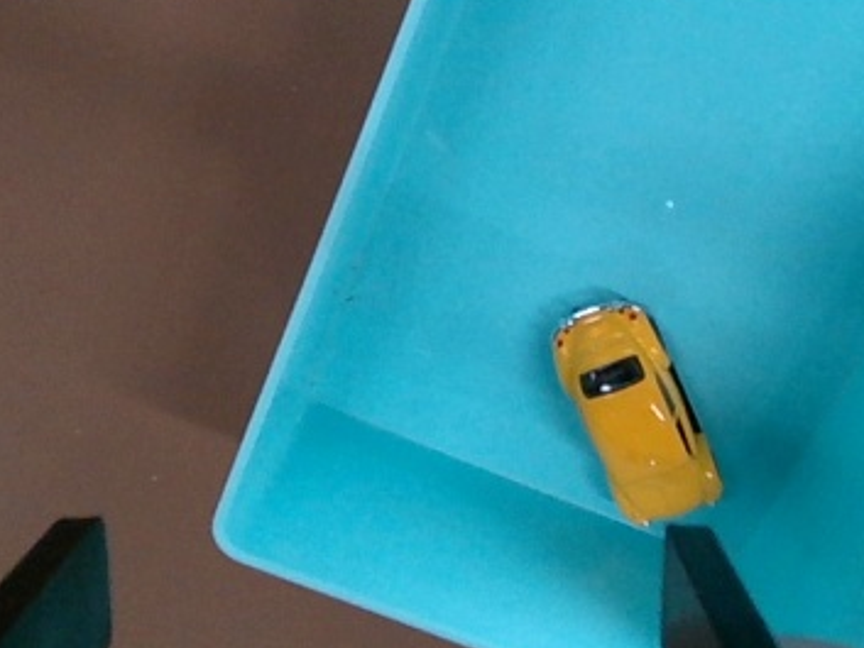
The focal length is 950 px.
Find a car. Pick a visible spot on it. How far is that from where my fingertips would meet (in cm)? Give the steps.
Where the fingertips would meet: at (394, 546), depth: about 16.4 cm
Car: at (637, 409), depth: about 38.7 cm
Ahead = object depth - fingertip depth = 38.7 - 16.4 = 22.3 cm
Right of the fingertips: about 8.5 cm
Down from the fingertips: about 2.5 cm
Straight-line distance = sqrt(ahead^2 + right^2 + down^2) = sqrt(22.3^2 + 8.5^2 + 2.5^2) = 24.0 cm
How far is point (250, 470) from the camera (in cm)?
34.8
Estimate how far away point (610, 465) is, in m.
0.398
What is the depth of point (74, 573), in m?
0.136
